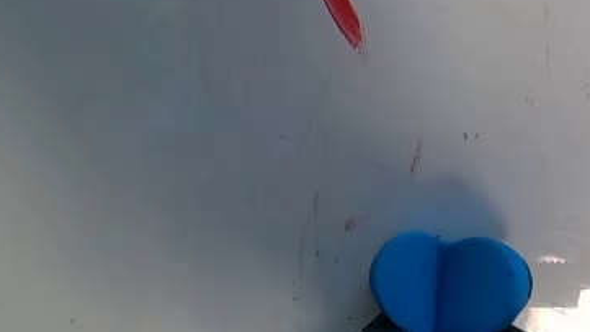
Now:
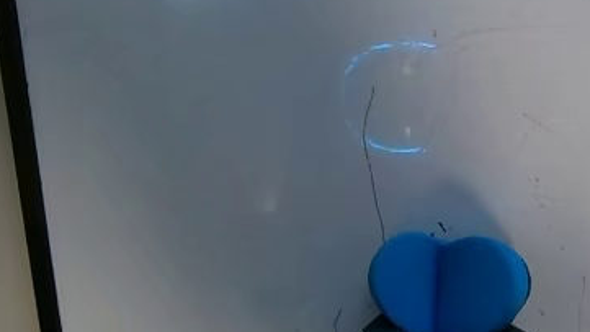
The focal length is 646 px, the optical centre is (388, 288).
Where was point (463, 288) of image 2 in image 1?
moved
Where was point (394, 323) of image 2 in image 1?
on the gripper
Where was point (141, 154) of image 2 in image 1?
out of view
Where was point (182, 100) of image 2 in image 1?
out of view
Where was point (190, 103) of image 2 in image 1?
out of view
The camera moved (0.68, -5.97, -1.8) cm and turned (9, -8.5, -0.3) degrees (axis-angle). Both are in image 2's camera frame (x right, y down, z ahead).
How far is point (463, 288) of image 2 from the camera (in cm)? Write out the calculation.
In image 1: it moved, so can't triangulate
Depth by eye ≈ 11.1 cm
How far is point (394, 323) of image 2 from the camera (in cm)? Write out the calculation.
In image 1: it moves with the camera, so can't triangulate
Depth by eye ≈ 11.1 cm
